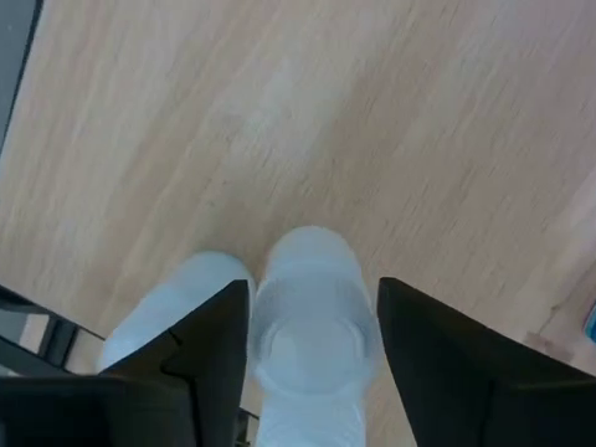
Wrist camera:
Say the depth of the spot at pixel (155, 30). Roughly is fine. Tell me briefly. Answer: Estimated at 133 mm.
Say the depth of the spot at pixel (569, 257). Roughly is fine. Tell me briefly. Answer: Estimated at 288 mm.
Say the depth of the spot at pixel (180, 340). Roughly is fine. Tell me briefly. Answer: Estimated at 69 mm.
